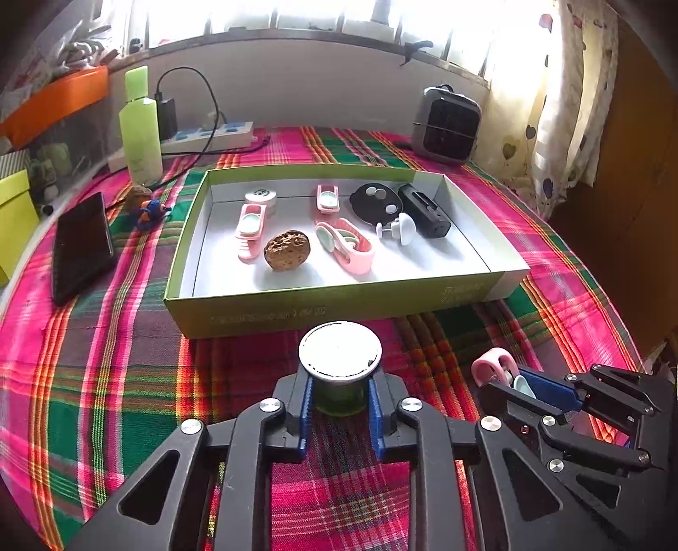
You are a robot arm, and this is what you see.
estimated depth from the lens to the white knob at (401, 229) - 19.1 cm.
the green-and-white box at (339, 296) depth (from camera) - 12.9 cm.
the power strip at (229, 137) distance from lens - 31.4 cm.
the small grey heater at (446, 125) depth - 34.2 cm.
